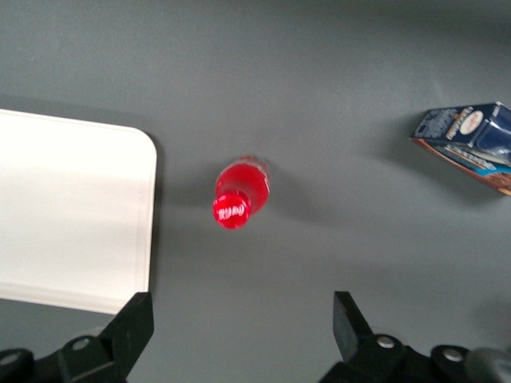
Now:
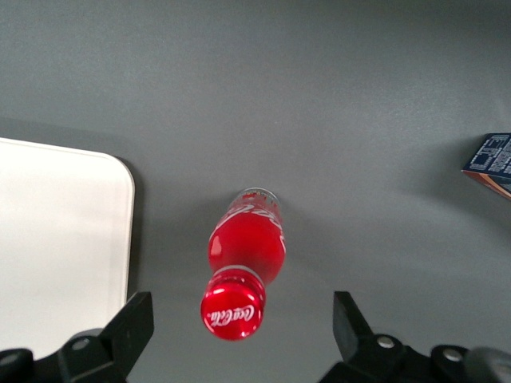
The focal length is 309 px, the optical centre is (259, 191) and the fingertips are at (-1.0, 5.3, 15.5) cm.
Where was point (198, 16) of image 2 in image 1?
[204, 20]
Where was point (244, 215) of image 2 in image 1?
[240, 165]
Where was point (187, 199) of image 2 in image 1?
[197, 164]
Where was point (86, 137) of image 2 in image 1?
[119, 116]
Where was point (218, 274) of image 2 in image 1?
[222, 191]
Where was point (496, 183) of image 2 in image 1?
[431, 146]
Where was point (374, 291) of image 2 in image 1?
[344, 235]
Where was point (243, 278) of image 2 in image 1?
[238, 192]
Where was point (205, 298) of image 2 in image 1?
[215, 202]
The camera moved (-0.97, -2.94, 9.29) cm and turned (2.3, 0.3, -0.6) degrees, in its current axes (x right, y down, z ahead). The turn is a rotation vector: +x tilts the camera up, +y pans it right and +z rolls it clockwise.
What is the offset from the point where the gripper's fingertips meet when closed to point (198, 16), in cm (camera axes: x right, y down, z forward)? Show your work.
In image 1: (204, 20)
Lens distortion: small
Without the rotation = (204, 20) rotated by (-2.3, -0.3, 0.6) degrees = (205, 35)
Shift in y = 35 - 16 = 19 px
Pixels from centre = 35 - 191 = -156 px
Depth = (focal length · move down - pixels from centre · move ahead) / shift = (309 · (-2.94) - (-156) · 9.29) / 19 = (-908.46 - (-1449.24)) / 19 = 540.78 / 19 = 28.5 cm
Right of the camera ≈ -5.7 cm
Down from the camera ≈ -16.4 cm
From the fingertips = (right, down, depth) - fingertips = (-5.7, -16.4, 28.5) - (-1.0, 5.3, 15.5) = (-4.7, -21.7, 13.0) cm
Would closing now pinch that exact spot? no
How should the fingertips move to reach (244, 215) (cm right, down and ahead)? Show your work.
In image 1: (240, 165)
Lens distortion: small
Without the rotation = (240, 165) rotated by (-2.3, -0.3, 0.6) degrees = (239, 177)
Shift in y = 177 - 215 = -38 px
Pixels from centre = 177 - 191 = -14 px
Depth = (focal length · move down - pixels from centre · move ahead) / shift = (309 · (-2.94) - (-14) · 9.29) / (-38) = (-908.46 - (-130.06)) / (-38) = -778.4 / (-38) = 20.5 cm
Right of the camera = (x - centre x) · depth / focal length = (244 - 259) · 20.5 / 309 = -1.0 cm
Down from the camera = (y - centre y) · depth / focal length = (215 - 191) · 20.5 / 309 = 1.6 cm
From the fingertips = (right, down, depth) - fingertips = (-1.0, 1.6, 20.5) - (-1.0, 5.3, 15.5) = (0.0, -3.7, 5.0) cm
Would closing now pinch that exact spot? no
